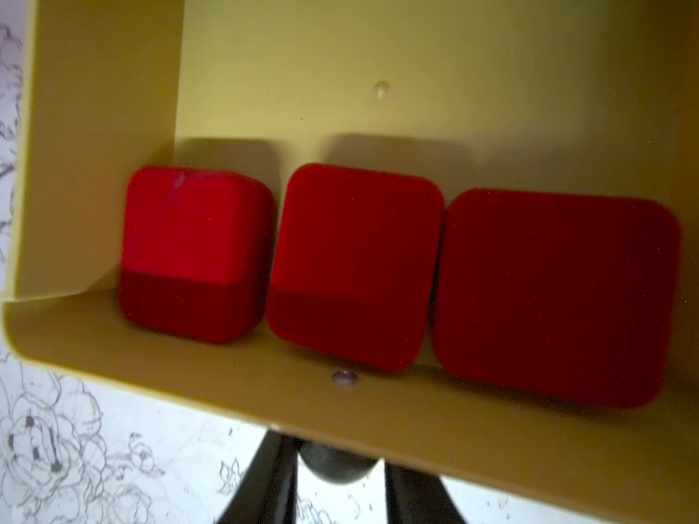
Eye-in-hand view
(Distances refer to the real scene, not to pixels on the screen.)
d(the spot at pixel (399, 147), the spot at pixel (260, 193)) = 0.055 m
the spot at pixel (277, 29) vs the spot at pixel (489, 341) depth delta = 0.034 m
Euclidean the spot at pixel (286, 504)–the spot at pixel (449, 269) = 0.071 m
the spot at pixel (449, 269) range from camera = 0.093 m
